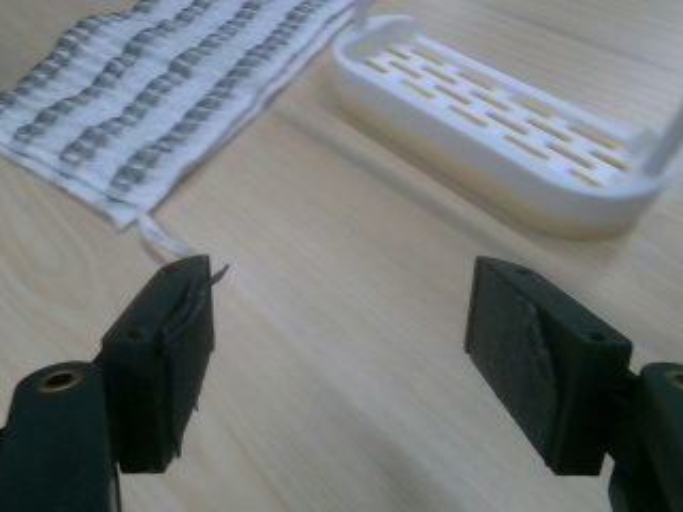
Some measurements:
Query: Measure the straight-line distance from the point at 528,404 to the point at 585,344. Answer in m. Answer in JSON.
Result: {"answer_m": 0.018}
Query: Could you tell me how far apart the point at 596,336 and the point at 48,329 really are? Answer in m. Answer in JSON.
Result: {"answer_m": 0.175}
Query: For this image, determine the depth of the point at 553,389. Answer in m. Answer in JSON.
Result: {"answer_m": 0.076}
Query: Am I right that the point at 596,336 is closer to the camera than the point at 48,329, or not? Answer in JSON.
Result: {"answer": true}
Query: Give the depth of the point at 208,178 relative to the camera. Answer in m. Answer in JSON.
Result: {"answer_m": 0.214}
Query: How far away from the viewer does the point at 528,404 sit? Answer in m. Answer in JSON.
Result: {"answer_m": 0.083}
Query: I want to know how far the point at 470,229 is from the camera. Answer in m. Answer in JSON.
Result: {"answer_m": 0.199}
